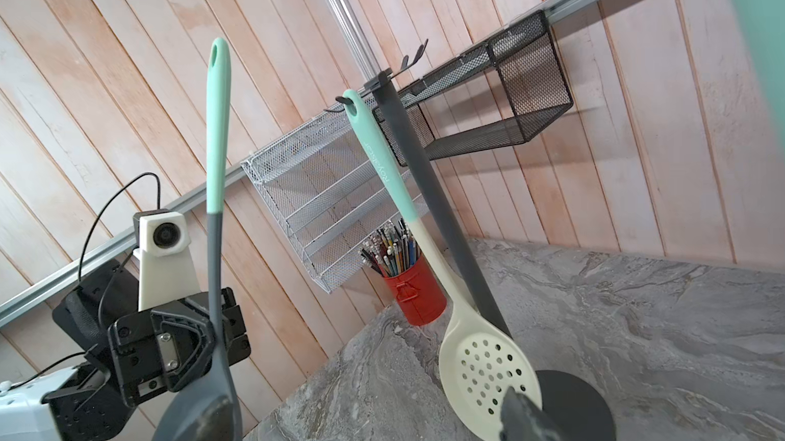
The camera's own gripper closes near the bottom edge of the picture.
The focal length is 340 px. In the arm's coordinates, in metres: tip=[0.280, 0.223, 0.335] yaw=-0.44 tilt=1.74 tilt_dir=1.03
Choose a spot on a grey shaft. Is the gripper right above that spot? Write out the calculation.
Grey shaft: at (394, 112)
Spot straight below the gripper: below the picture
Gap right in the picture ≈ 0.053 m
Gap up in the picture ≈ 0.225 m
Picture right, in the arm's axes = (cos(yaw), sin(yaw)) = (cos(-0.44), sin(-0.44)) = (0.905, -0.426)
Picture up, in the arm's axes = (-sin(yaw), cos(yaw)) = (0.426, 0.905)
Move = gap right × picture right + gap up × picture up = 0.053 × (0.905, -0.426) + 0.225 × (0.426, 0.905) = (0.144, 0.181) m
Target = tip + move = (0.280, 0.223) + (0.144, 0.181) = (0.424, 0.404) m
Length of the move = √(0.144² + 0.181²) = 0.231 m
Lined up (within 0.02 m)? 0.231 ≥ 0.02, so no
